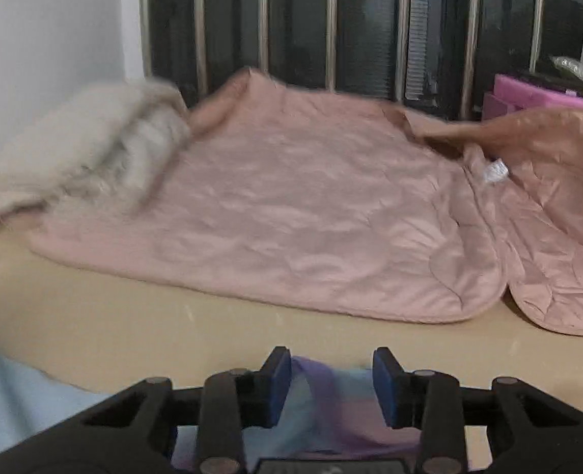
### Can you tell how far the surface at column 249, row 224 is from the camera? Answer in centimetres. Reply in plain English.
From the viewpoint of this photo, the surface at column 249, row 224 is 34.7 cm away.

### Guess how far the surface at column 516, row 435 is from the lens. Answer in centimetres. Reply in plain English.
Along the camera's viewing axis, the surface at column 516, row 435 is 5.5 cm out.

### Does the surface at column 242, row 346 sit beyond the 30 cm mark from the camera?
Nope.

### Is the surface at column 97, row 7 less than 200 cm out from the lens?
Yep.

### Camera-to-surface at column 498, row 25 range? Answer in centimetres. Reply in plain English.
Looking through the camera, the surface at column 498, row 25 is about 56.2 cm away.

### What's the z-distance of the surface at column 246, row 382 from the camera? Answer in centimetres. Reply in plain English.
From where the picture was taken, the surface at column 246, row 382 is about 9.4 cm away.

